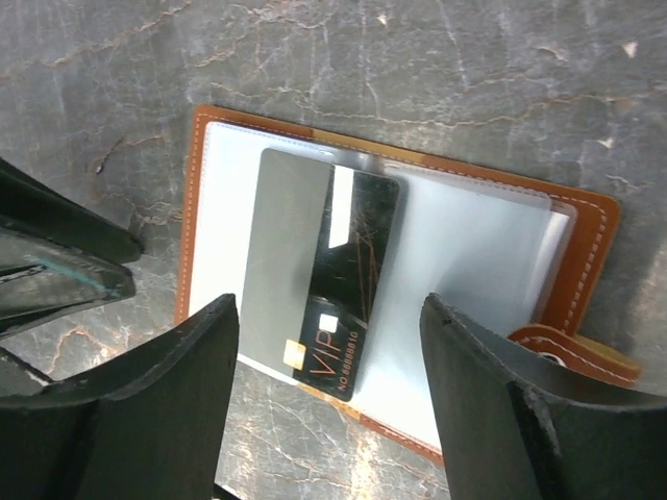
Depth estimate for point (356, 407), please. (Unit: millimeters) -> 173 mm
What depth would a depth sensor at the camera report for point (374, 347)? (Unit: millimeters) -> 162 mm
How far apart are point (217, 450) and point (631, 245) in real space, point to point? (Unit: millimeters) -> 127 mm
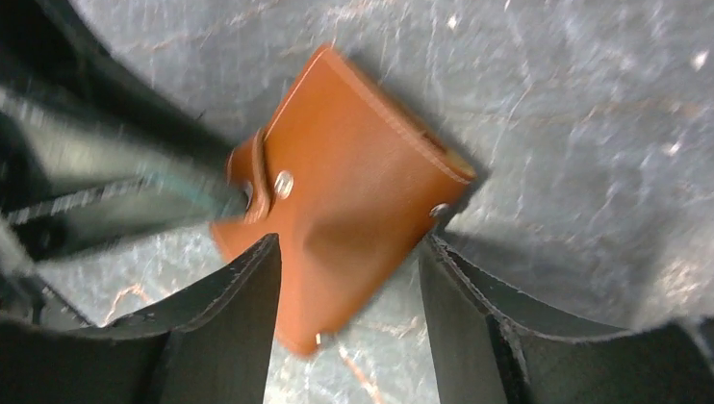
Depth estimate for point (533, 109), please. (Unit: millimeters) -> 132 mm
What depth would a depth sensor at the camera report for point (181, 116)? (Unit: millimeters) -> 180 mm
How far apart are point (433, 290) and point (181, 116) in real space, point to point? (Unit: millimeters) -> 130 mm
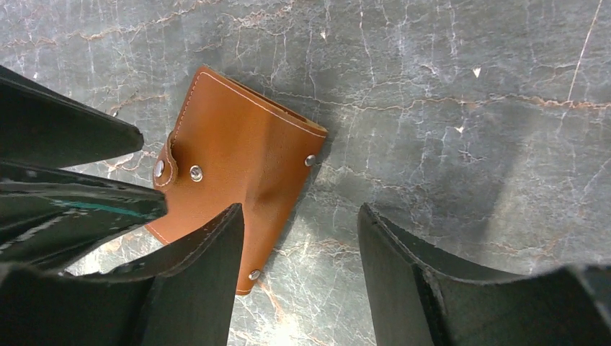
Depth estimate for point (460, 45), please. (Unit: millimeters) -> 129 mm
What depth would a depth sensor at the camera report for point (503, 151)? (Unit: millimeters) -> 126 mm
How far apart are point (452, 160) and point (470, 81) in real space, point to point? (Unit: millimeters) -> 34 mm
